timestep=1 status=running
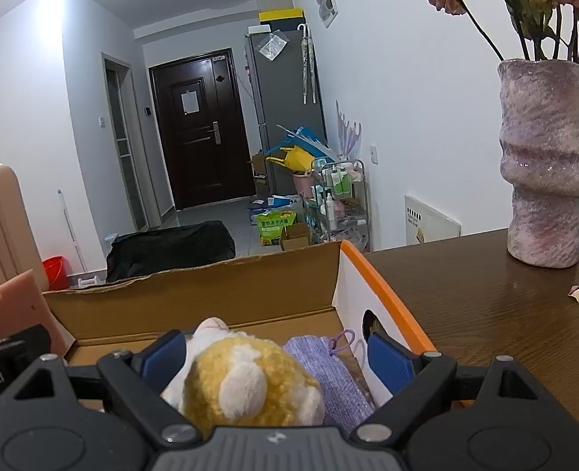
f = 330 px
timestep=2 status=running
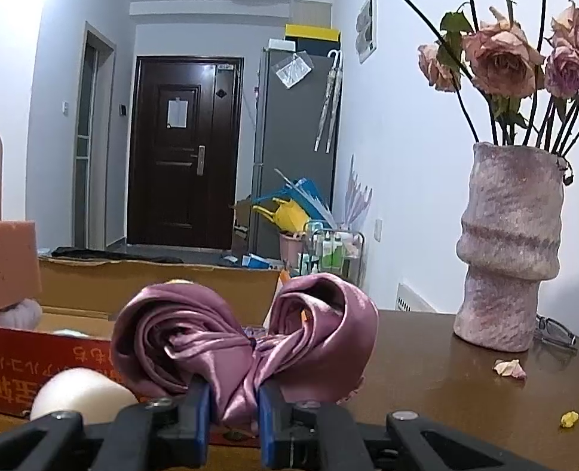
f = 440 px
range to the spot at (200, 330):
153 mm.
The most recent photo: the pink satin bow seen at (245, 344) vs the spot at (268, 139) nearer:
The pink satin bow seen at (245, 344).
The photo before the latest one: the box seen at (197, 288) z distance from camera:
300 mm.
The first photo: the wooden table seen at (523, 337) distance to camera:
226 mm.
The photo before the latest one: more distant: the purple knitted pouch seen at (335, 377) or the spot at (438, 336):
The spot at (438, 336).
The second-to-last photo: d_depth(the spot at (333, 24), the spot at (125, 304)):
1523 mm.
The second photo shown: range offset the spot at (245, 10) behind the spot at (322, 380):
4147 mm.
